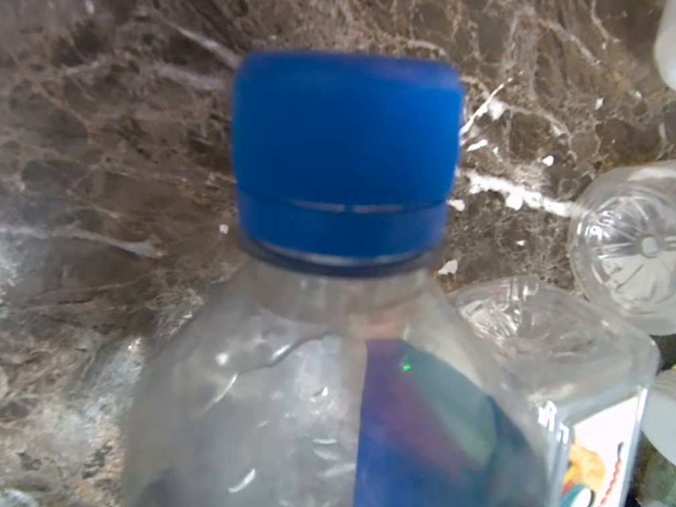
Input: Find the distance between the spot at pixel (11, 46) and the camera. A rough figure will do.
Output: Roughly 104 millimetres from the viewpoint.
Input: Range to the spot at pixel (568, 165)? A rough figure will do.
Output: It's 182 millimetres away.
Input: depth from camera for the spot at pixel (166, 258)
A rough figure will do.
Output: Roughly 131 millimetres from the viewpoint.
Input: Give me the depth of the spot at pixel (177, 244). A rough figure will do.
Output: Its depth is about 131 millimetres.
